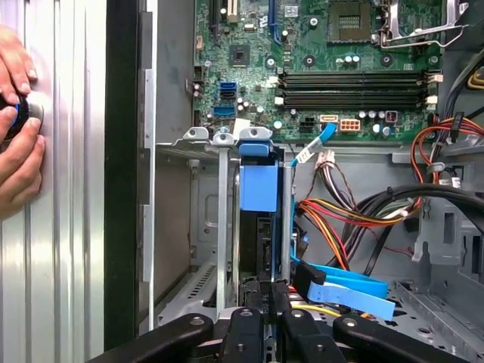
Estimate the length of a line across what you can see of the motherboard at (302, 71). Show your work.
Actual span ≈ 24.0 cm
Opposite edges: (194, 71), (438, 71)
Span in the image = 438 - 194 = 244 px
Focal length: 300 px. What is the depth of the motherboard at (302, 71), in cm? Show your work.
Distance from the camera = focal length * actual span / span in the image = 300 * 24.0 / 244 = 29.5 cm
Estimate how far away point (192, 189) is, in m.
0.340
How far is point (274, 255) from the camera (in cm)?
18.1
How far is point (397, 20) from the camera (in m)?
0.289
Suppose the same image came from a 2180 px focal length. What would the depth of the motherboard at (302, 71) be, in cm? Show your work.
Distance from the camera = focal length * actual span / span in the image = 2180 * 24.0 / 244 = 214.4 cm
